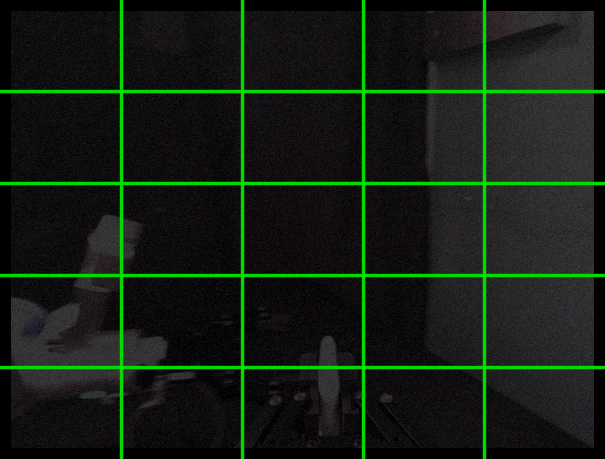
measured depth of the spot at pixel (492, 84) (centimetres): 69.2
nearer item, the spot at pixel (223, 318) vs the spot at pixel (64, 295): spot at pixel (223, 318)
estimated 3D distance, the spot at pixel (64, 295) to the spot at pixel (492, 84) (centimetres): 93.8
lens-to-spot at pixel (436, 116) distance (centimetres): 81.3
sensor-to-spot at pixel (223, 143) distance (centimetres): 75.9
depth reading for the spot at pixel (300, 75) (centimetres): 76.4
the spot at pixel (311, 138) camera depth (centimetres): 80.9
